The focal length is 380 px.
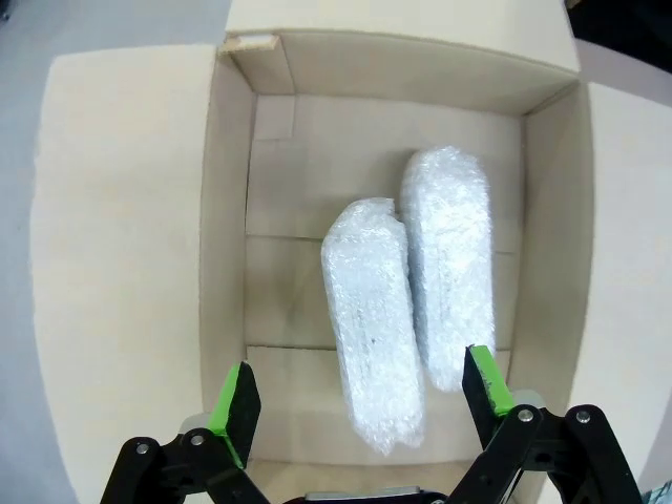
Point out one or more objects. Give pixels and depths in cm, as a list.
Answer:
- open cardboard box (135,211): 20.4 cm

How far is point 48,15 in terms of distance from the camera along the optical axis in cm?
30.9

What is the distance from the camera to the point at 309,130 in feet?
1.01

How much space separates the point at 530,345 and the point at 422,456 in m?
0.15

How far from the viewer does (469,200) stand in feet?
0.77

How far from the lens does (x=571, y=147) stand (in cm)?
23.4

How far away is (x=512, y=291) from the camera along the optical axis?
32.0 centimetres

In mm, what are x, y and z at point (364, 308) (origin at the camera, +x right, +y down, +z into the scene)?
(19, 33, 243)

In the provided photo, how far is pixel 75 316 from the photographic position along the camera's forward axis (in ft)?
0.66

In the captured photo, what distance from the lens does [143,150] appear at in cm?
20.1

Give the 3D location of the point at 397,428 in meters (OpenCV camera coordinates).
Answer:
(0.045, 0.125, 0.253)

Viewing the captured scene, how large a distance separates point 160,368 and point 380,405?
0.15 m

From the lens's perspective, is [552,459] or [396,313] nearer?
[552,459]

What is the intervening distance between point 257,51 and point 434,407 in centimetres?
33.0

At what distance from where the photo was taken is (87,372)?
206 millimetres

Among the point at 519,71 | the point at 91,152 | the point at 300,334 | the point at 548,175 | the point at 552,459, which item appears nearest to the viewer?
the point at 552,459

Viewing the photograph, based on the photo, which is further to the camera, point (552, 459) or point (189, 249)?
point (189, 249)

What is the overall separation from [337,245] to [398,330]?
69 mm
